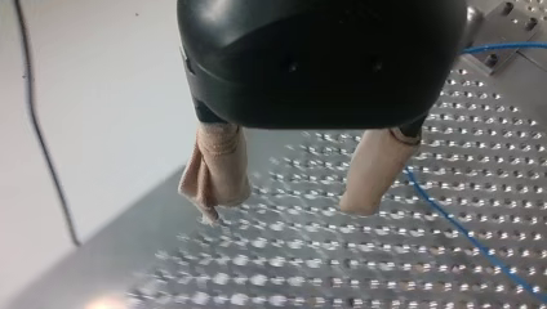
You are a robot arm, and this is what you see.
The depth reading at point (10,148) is 33.0 centimetres.
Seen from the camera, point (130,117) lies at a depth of 35.0 centimetres.
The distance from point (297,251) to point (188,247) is 8.4 centimetres.
